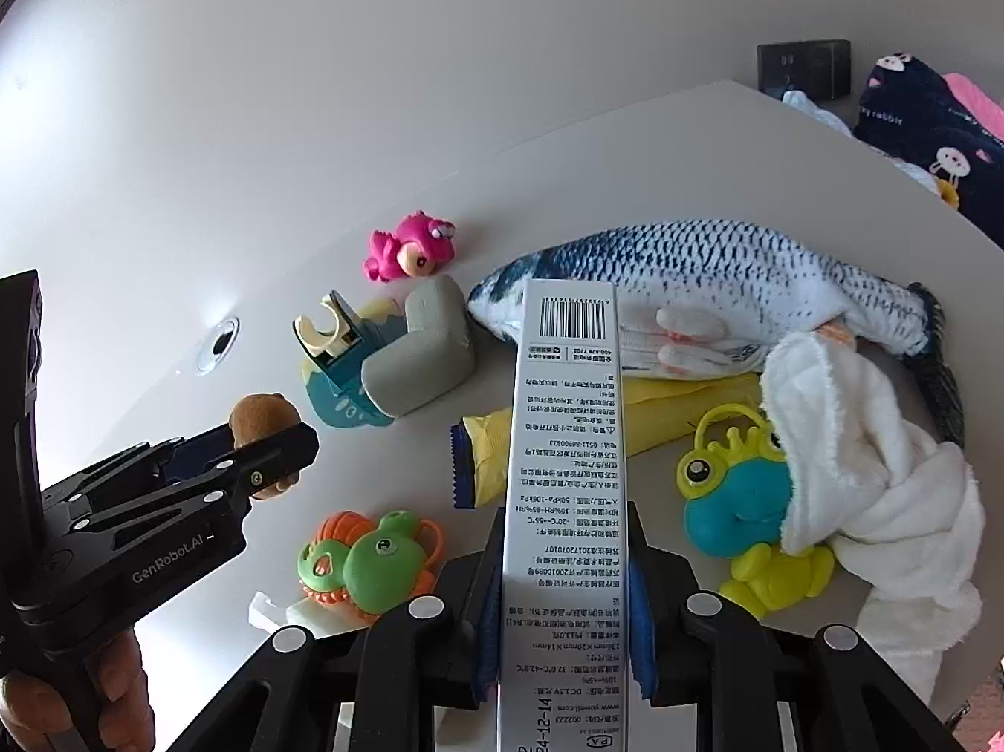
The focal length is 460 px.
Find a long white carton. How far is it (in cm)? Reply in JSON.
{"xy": [563, 632], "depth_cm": 8.9}
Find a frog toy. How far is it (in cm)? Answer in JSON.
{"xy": [736, 488], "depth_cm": 15.1}
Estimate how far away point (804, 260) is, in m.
0.17
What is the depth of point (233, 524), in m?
0.10
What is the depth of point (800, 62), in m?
0.37
